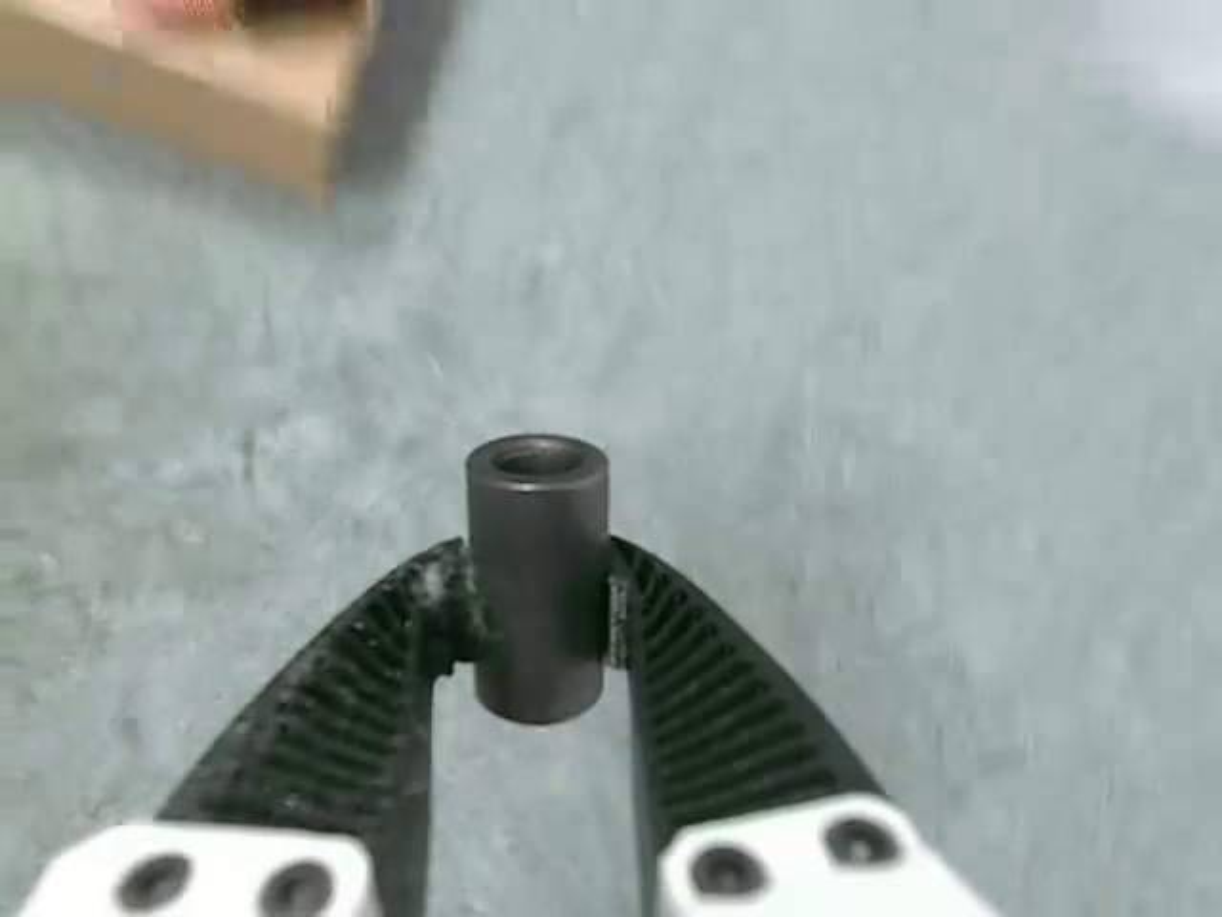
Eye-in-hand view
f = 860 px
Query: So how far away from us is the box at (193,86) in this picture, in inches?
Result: About 9 in.
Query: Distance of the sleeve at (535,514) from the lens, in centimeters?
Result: Estimated at 11 cm.
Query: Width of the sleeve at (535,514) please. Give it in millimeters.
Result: 17 mm
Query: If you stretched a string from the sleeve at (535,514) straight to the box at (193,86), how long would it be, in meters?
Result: Close to 0.19 m.
